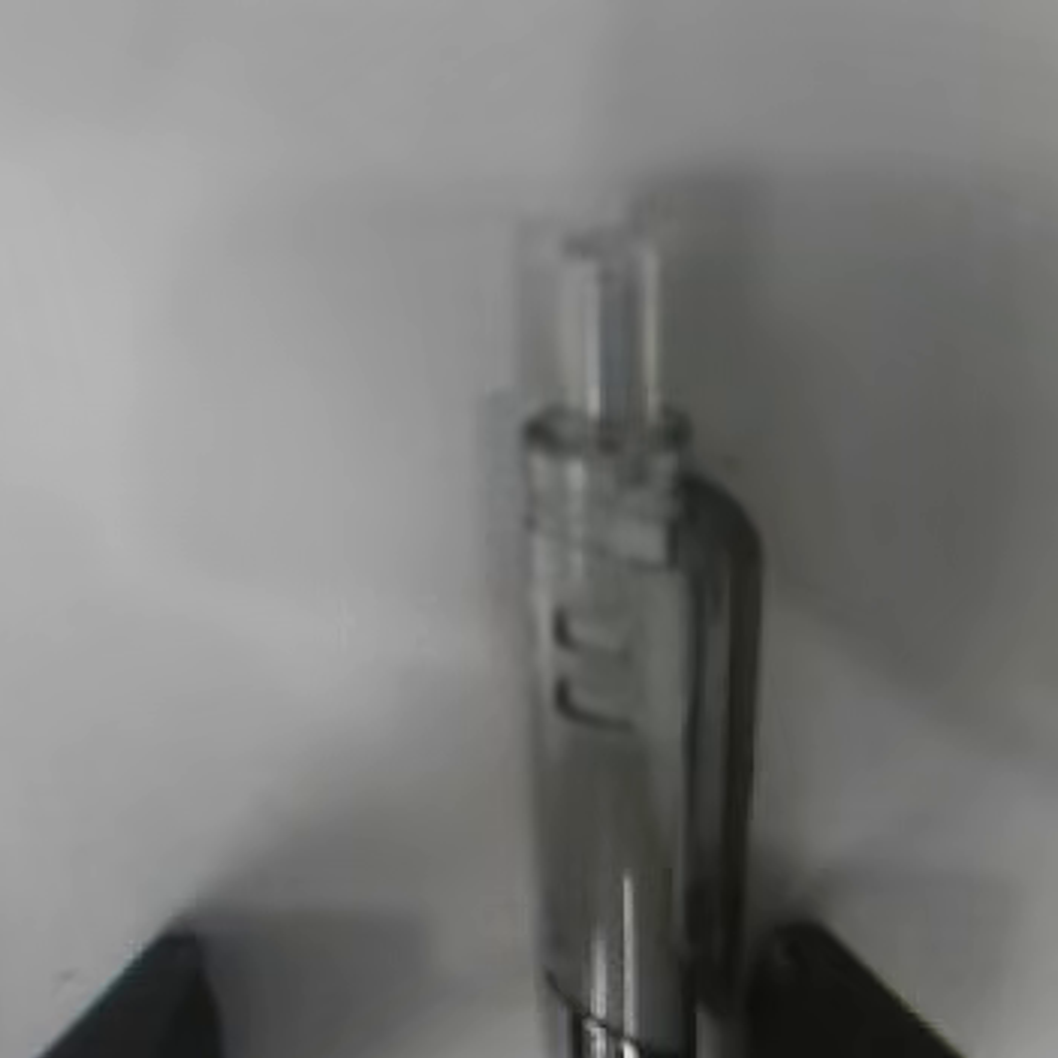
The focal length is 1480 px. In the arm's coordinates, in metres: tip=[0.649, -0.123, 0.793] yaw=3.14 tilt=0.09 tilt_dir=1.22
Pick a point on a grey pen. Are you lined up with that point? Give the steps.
Grey pen: pixel (643, 559)
Spot straight below the gripper: (478, 976)
Error right in the picture ≈ 0.010 m
Error up in the picture ≈ 0.042 m
Picture right, in the arm's axes = (cos(yaw), sin(yaw)) = (cos(3.14), sin(3.14)) = (-1.000, 0.002)
Picture up, in the arm's axes = (-sin(yaw), cos(yaw)) = (-0.002, -1.000)
Move = error right × picture right + error up × picture up = 0.010 × (-1.000, 0.002) + 0.042 × (-0.002, -1.000) = (-0.010, -0.042) m
New position = tip + move = (0.649, -0.123) + (-0.010, -0.042) = (0.639, -0.165) m
Length of the move = √((-0.010)² + (-0.042)²) = 0.043 m
Lined up (within 0.02 m)? 0.043 ≥ 0.02, so no
